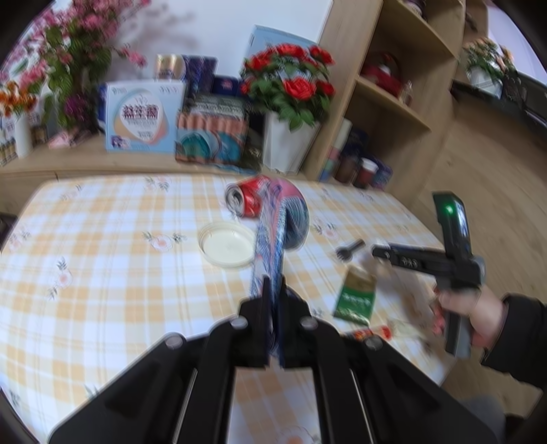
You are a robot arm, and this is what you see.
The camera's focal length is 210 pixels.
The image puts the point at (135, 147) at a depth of 541 mm.
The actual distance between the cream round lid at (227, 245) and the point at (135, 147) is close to 522 mm.
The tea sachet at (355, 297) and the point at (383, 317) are 65 mm apart.
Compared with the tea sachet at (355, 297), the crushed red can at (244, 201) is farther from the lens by 65 mm.
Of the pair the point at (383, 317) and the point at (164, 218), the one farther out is the point at (164, 218).
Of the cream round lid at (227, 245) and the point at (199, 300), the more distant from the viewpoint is the cream round lid at (227, 245).
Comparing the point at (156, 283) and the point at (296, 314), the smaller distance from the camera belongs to the point at (296, 314).
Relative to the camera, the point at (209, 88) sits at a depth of 584 mm.
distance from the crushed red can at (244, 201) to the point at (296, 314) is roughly 284 mm
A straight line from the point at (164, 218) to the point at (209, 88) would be 530 mm long.
